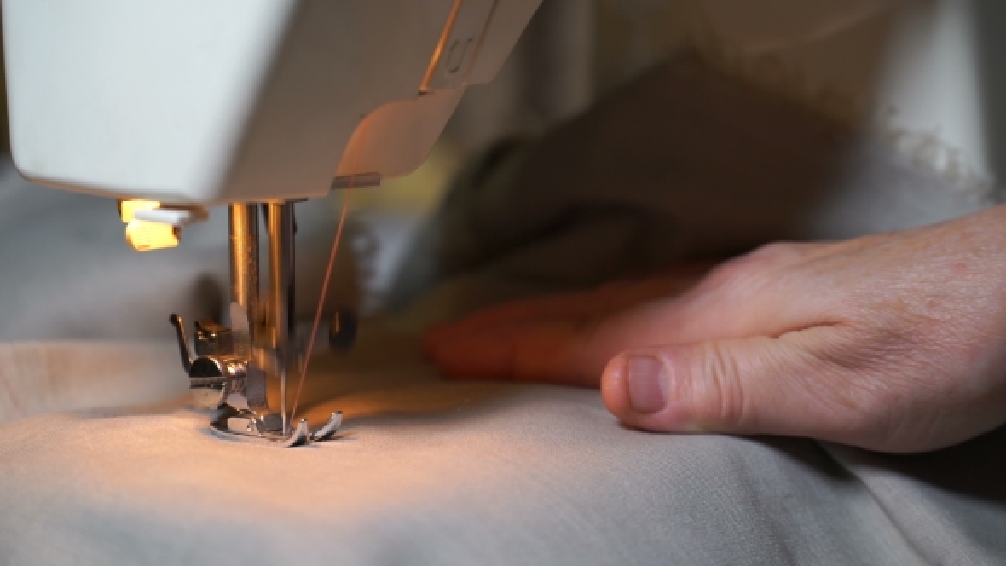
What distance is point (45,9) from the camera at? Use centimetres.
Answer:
38.1 cm.
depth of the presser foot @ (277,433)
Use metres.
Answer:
0.411 m.
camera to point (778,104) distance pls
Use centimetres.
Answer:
59.0 cm.
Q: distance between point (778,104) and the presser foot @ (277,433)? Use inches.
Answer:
10.1 in.
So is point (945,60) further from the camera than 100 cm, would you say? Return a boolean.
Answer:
False
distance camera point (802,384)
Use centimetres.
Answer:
43.4 cm.
